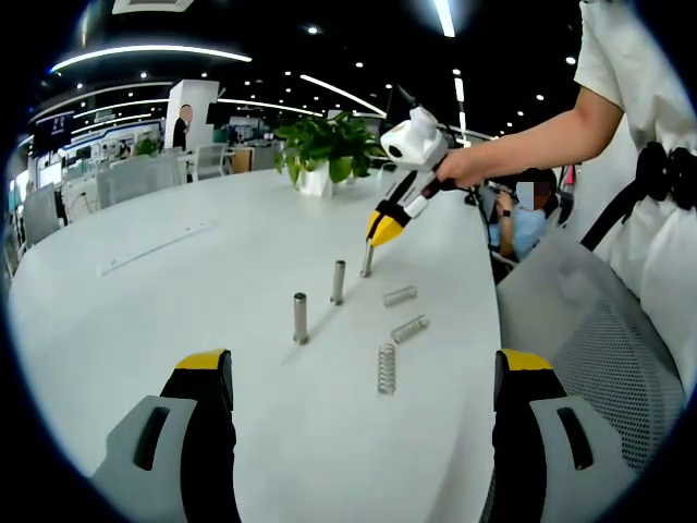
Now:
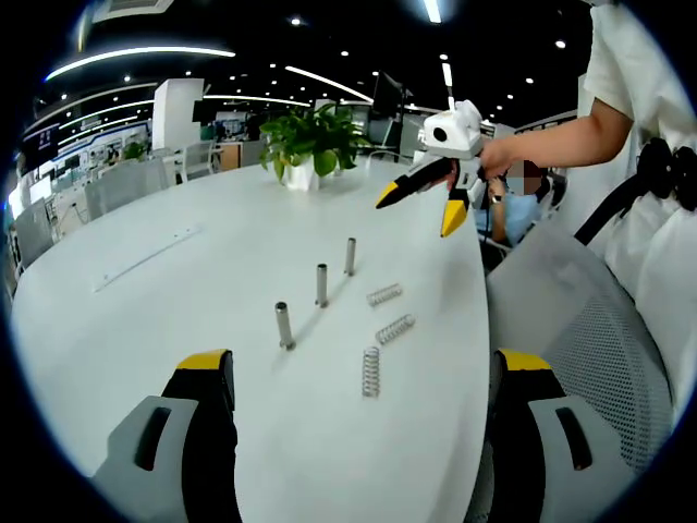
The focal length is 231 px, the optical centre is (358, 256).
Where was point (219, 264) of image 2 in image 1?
[232, 258]
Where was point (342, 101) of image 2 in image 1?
[355, 113]
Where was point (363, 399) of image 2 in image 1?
[377, 396]
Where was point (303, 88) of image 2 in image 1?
[316, 98]
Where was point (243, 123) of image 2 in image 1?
[255, 129]
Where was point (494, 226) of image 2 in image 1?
[502, 240]
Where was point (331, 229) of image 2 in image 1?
[345, 233]
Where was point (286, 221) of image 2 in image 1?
[300, 223]
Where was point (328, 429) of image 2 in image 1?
[341, 425]
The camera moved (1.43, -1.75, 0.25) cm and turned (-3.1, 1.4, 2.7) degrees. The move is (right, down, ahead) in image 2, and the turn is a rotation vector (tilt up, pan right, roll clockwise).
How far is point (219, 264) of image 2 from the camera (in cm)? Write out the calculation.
Same point in image 1: (232, 258)
Lens distortion: too large to triangulate
Depth by eye ≈ 33.1 cm
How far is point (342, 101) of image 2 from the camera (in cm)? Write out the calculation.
Same point in image 1: (355, 113)
Lens distortion: too large to triangulate
Depth by eye ≈ 526.9 cm
